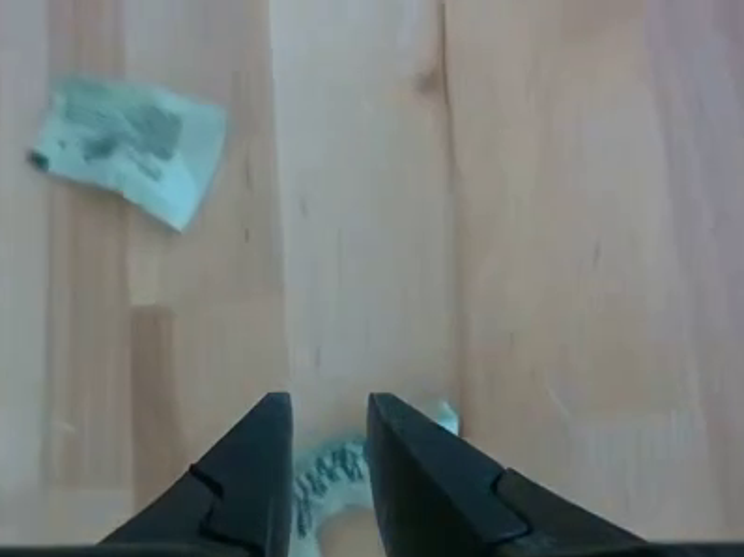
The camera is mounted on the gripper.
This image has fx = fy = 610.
Query: The green-and-white packet located at x=131, y=139: how wide?
A: 0.7 inches
B: 1.2 inches
Result: B
